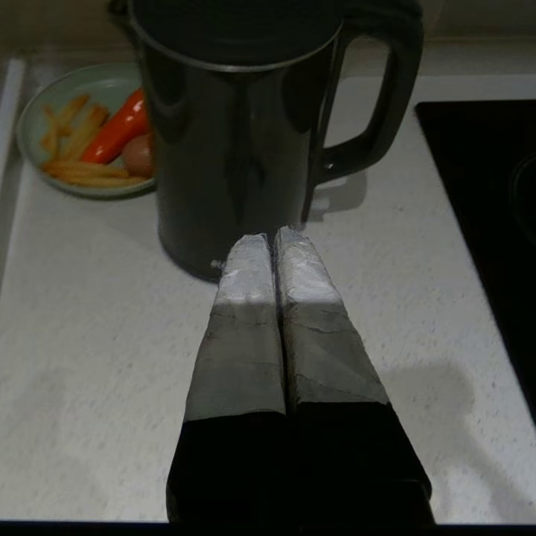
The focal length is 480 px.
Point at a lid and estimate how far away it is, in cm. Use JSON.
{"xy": [228, 34], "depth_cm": 25.7}
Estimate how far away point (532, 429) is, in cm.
40.8
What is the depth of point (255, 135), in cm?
29.0
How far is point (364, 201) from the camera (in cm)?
52.8
